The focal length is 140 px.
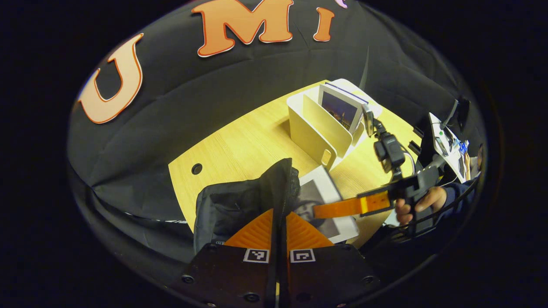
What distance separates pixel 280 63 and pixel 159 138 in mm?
611

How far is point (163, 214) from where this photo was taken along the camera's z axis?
0.587m

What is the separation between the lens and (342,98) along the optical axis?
1.088 feet

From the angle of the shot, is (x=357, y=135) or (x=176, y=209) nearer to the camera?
(x=357, y=135)

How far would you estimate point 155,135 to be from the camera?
1.291ft

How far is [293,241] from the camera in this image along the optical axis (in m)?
0.081

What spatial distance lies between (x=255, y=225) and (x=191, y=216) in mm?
452

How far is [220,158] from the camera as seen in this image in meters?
0.528

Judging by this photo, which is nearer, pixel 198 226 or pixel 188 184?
pixel 198 226

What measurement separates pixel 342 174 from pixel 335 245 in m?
0.413

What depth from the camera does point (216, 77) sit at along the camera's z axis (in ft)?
1.272

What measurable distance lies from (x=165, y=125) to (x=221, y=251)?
0.546 metres

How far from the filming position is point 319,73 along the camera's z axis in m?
0.653

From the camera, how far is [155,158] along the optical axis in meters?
0.464

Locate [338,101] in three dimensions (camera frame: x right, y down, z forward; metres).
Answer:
(0.189, -0.176, 0.350)

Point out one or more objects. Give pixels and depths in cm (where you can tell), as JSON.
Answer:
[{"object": "black schoolbag", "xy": [231, 202], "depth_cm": 35.9}, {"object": "cream bookshelf", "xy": [319, 128]}, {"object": "wooden table", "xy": [240, 145], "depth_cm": 55.3}]

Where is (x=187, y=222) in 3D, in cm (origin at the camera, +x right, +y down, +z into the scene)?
(-31.8, 28.3, 38.2)

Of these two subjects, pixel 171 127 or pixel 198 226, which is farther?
pixel 171 127
